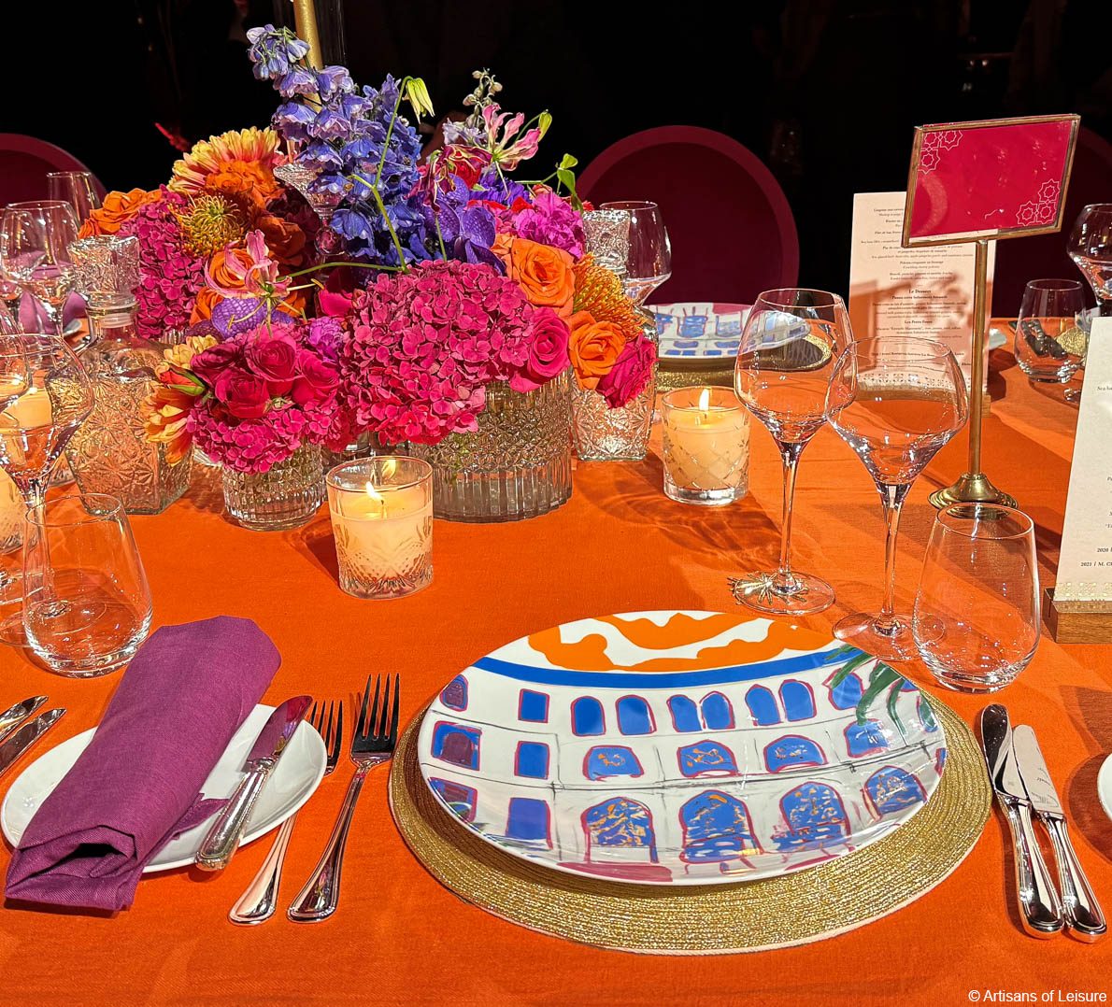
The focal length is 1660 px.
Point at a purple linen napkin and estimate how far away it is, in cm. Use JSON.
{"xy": [145, 765], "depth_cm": 89.9}
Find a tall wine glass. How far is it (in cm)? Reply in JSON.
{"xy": [789, 416], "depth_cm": 114.0}
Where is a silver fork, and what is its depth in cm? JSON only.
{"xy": [363, 759], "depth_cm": 96.2}
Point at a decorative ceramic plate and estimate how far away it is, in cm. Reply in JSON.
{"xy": [680, 749], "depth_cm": 95.0}
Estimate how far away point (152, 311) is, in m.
1.342
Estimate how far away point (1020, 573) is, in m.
0.981
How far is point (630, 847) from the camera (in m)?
0.863
